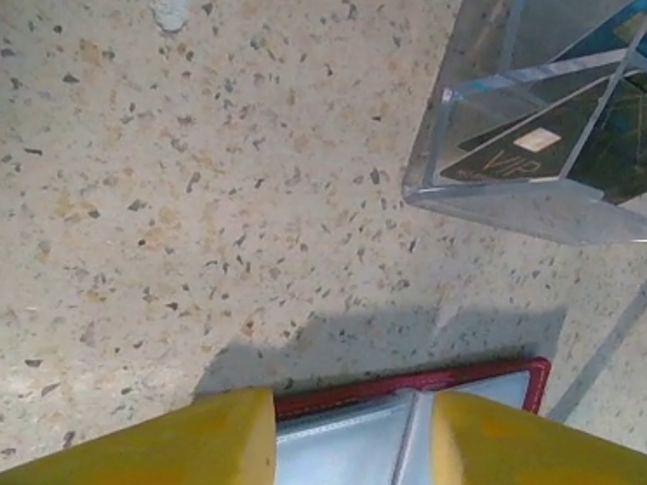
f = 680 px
Comparing the card holder at (482, 374) and the point at (345, 205), the smaller distance from the camera belongs to the point at (345, 205).
From the camera's viewpoint, the farther of the point at (146, 176) and the point at (47, 28) is the point at (146, 176).
The straight-line distance between the point at (37, 339) and the point at (47, 28) is six centimetres.
The estimated depth of the point at (529, 212) from the camera is twenty centimetres.
The camera's distance to the point at (630, 251) is greater than its distance to the point at (602, 126) by twelve centimetres.
The actual distance between the point at (630, 251) and the card holder at (482, 374) is close to ten centimetres.
From the point at (146, 176) to the point at (529, 212) it is twelve centimetres.
